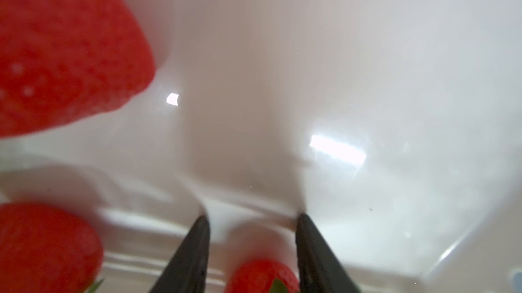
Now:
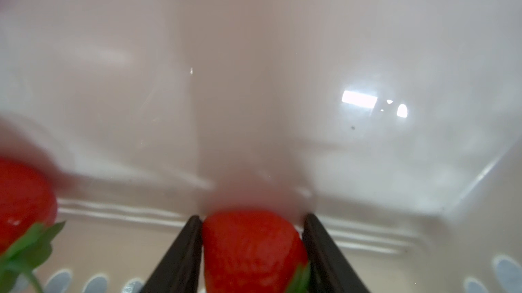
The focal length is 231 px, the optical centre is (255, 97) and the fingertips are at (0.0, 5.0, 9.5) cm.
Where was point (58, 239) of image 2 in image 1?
out of view
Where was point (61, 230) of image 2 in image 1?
[98, 287]
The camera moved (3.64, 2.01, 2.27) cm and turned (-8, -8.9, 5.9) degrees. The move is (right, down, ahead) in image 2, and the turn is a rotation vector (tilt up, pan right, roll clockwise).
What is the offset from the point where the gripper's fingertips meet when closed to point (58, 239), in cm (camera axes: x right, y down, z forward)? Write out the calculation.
Match in image 1: out of view, so can't triangulate
Depth ≈ 9.2 cm
Right of the camera ≈ -7.8 cm
Down from the camera ≈ 5.3 cm
From the fingertips = (right, down, depth) - fingertips = (-7.8, 5.3, 9.2) - (0.0, 5.0, 9.5) = (-7.8, 0.3, -0.3) cm
Between the fingers? no
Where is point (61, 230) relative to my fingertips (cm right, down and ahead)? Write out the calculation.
Match in image 1: (98, 287)
Lens distortion: small
Without the rotation = (98, 287) rotated by (8, 8.9, -5.9) degrees = (172, 237)
Shift in x = 172 - 61 = 111 px
Pixels from centre = 172 - 255 = -83 px
Depth = (focal length · move right - pixels from centre · move ahead) / shift = (231 · 3.64 - (-83) · 2.27) / 111 = (840.84 - (-188.41)) / 111 = 1029.25 / 111 = 9.3 cm
Right of the camera ≈ -7.8 cm
Down from the camera ≈ 5.0 cm
From the fingertips = (right, down, depth) - fingertips = (-7.8, 5.0, 9.3) - (0.0, 5.0, 9.5) = (-7.8, 0.0, -0.2) cm
Between the fingers? no
